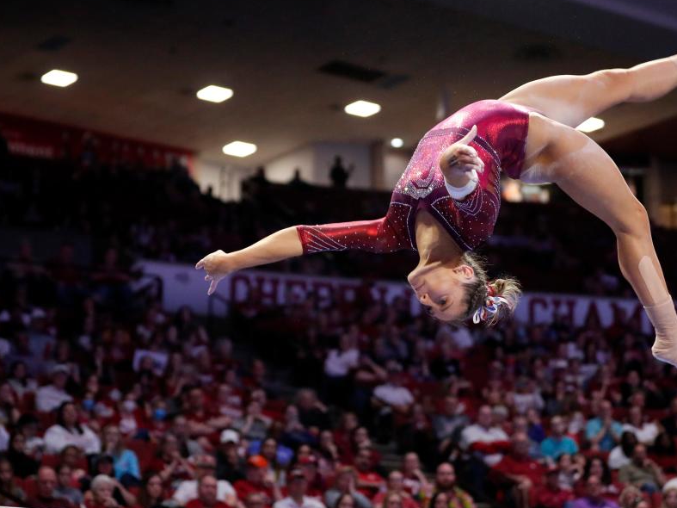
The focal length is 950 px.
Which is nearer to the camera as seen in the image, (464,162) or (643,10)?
(464,162)

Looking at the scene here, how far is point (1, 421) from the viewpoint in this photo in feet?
23.2

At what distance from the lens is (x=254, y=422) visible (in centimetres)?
800

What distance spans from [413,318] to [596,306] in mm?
3031

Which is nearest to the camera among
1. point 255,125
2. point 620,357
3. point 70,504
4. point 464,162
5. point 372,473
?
point 464,162

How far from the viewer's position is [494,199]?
358cm

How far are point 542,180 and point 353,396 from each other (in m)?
5.64

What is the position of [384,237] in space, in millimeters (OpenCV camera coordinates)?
(183, -67, 3784)

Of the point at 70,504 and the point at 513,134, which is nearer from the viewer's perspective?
the point at 513,134

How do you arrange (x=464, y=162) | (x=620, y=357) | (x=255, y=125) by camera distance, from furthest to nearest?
(x=255, y=125) > (x=620, y=357) > (x=464, y=162)

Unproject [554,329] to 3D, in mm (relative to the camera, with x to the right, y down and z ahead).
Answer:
(2676, 933, 11645)

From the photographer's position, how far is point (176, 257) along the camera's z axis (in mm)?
11430

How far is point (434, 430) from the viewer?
861 centimetres

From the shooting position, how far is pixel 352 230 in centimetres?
384

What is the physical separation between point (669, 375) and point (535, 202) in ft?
19.1

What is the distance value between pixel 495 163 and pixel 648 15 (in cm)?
406

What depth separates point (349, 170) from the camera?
16452 mm

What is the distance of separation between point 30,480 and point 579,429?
496 cm

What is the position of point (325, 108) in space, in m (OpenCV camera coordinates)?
(-0.19, -2.21, 14.34)

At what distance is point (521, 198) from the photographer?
60.4ft

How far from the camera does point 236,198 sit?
17.9 metres

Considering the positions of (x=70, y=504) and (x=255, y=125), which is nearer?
(x=70, y=504)

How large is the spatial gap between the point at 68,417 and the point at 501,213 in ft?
29.9
